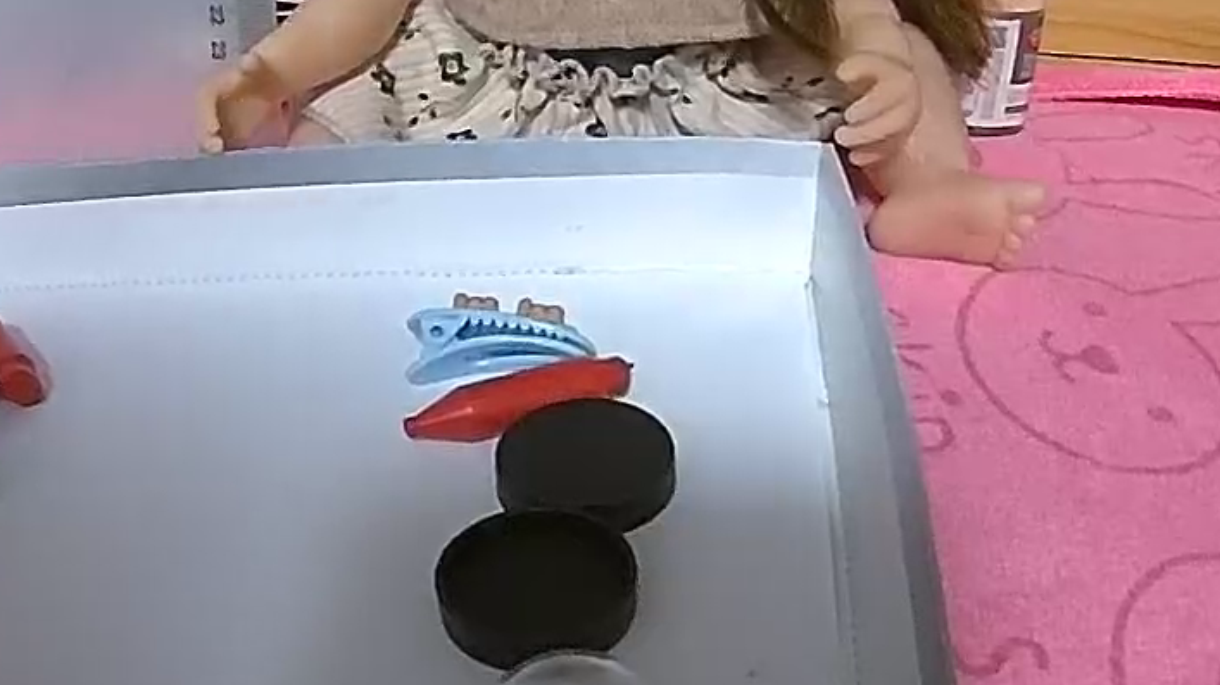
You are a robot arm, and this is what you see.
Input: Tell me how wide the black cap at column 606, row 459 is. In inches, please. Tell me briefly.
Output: Around 1.3 inches across.
